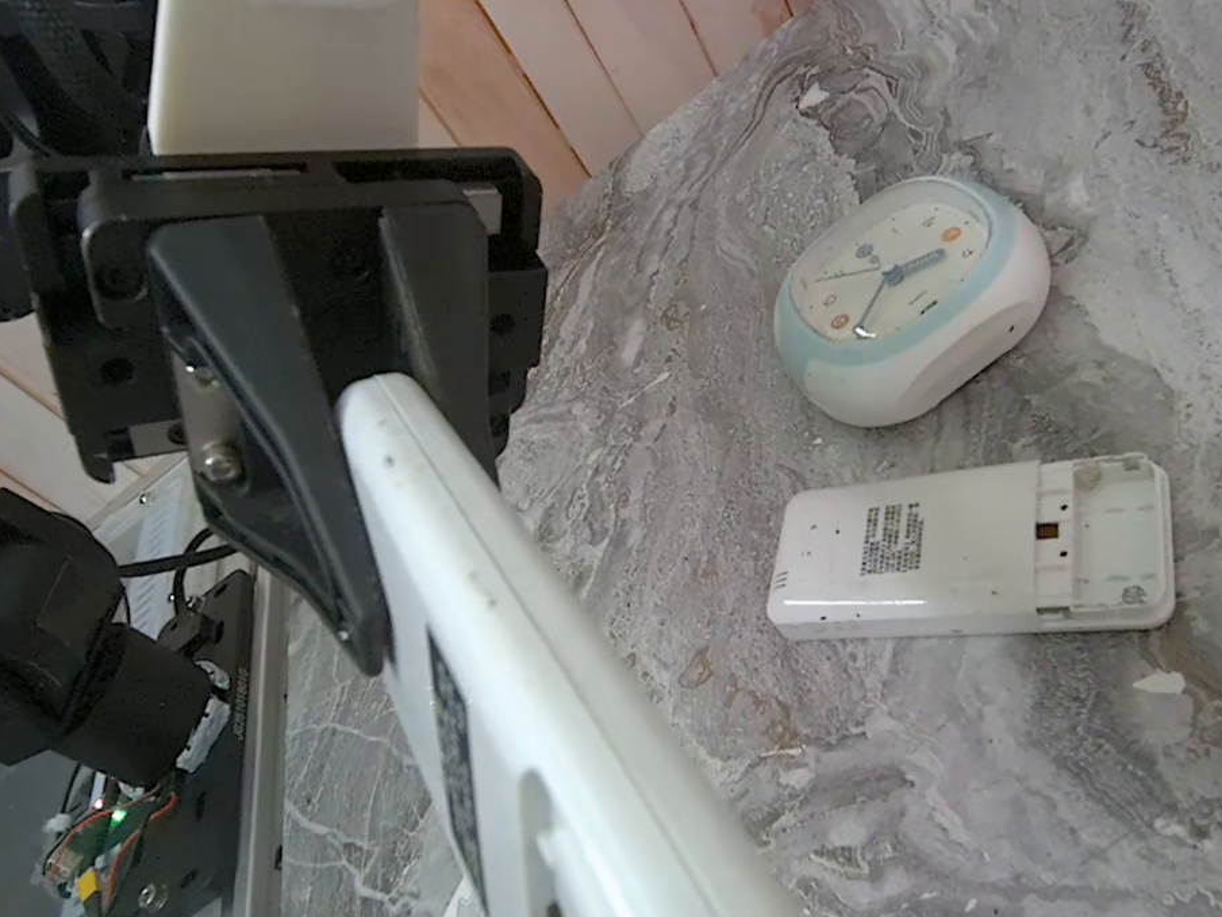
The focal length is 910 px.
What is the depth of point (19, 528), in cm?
40.7
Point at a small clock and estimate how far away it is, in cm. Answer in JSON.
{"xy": [911, 296], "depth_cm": 34.0}
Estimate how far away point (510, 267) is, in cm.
21.3
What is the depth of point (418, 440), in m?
0.141
